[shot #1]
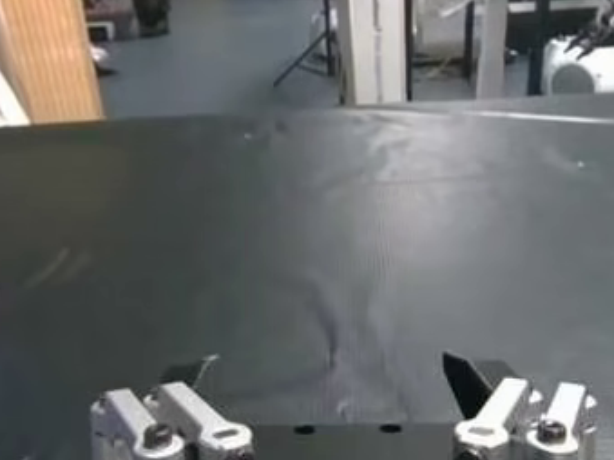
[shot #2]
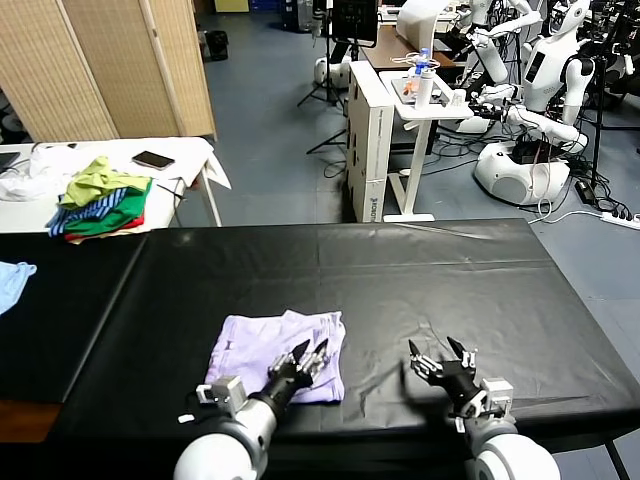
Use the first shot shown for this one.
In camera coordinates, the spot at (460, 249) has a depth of 14.7 inches.
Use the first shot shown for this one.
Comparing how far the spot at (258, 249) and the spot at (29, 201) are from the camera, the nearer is the spot at (258, 249).
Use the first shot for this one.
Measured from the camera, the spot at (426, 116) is 22.3 inches away.
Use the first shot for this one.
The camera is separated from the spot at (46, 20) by 92.5 inches.
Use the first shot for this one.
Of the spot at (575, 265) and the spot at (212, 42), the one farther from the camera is the spot at (212, 42).
